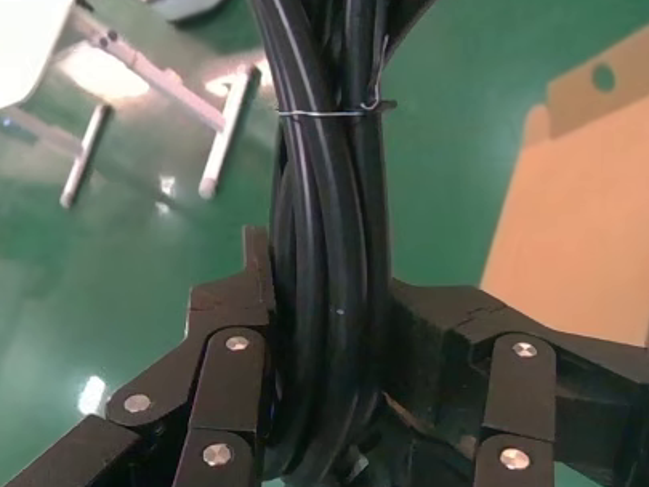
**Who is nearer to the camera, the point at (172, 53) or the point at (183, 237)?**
The point at (183, 237)

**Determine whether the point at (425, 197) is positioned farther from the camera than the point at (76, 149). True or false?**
False

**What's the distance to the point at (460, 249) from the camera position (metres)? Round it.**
1.6 metres

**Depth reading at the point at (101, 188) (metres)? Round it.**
2.6 metres

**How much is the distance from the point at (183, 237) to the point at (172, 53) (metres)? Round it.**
0.9 metres

